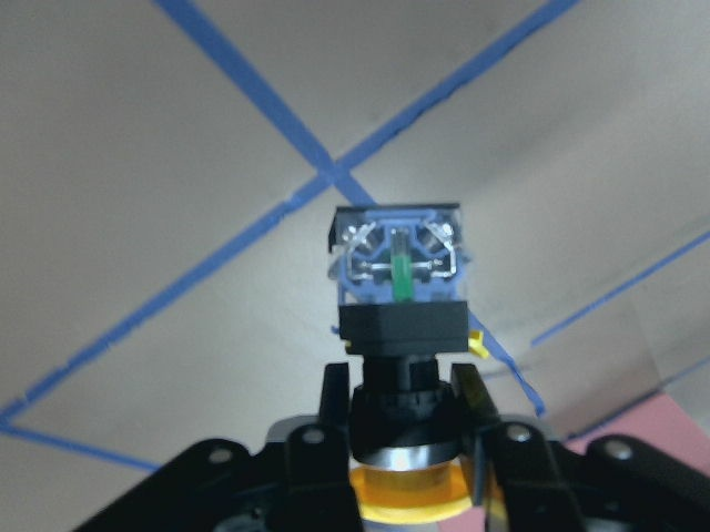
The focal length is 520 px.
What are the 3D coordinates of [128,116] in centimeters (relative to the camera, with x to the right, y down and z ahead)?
(-9.0, -5.6, 19.8)

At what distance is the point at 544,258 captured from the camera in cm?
33.9

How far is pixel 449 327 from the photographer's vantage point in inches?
5.24

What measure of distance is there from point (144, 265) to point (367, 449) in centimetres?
16.2

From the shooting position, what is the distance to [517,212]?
301 mm

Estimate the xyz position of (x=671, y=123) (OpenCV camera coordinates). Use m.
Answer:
(0.173, -0.079, 0.291)

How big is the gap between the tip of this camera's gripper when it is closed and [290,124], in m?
0.12

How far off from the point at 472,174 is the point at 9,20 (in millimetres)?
203

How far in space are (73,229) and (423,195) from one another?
6.47 inches

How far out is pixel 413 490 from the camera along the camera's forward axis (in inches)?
5.20

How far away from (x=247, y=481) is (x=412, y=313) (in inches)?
2.16

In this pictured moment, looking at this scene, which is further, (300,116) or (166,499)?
(300,116)

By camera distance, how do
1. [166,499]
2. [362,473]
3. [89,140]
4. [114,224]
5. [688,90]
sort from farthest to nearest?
1. [688,90]
2. [114,224]
3. [89,140]
4. [362,473]
5. [166,499]

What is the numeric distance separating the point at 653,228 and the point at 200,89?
0.31 m

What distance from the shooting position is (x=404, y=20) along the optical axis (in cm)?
20.6

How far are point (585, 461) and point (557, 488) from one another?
0.084 feet

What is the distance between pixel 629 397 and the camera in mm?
552

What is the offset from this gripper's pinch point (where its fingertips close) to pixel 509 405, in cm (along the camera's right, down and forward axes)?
(12.1, 9.0, 31.4)

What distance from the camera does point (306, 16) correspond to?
19.4cm

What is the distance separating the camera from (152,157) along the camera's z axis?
0.21m

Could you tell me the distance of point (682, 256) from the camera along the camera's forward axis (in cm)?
39.2

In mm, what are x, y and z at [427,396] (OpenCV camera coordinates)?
(16, 34, 134)

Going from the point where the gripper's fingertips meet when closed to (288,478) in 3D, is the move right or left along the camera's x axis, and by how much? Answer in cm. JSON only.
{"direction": "left", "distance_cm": 2.5}

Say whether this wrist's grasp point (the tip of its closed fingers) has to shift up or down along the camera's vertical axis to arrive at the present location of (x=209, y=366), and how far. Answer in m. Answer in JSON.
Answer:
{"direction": "down", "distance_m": 0.022}

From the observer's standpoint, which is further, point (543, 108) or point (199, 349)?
point (199, 349)

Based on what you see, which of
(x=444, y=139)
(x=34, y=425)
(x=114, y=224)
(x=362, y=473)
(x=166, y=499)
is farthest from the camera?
(x=34, y=425)

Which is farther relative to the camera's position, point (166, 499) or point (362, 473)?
point (362, 473)
